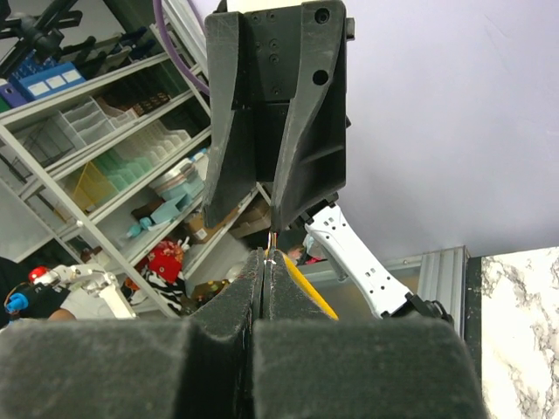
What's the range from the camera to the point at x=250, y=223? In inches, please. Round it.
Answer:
116
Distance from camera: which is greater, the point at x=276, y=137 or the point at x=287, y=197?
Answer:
point at x=276, y=137
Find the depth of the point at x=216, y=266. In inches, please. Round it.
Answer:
109
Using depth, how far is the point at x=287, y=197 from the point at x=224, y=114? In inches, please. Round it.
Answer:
2
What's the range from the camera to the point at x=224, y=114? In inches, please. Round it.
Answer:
7
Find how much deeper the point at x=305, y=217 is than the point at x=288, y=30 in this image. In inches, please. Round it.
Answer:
15
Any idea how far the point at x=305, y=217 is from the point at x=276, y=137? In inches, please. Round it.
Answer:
14
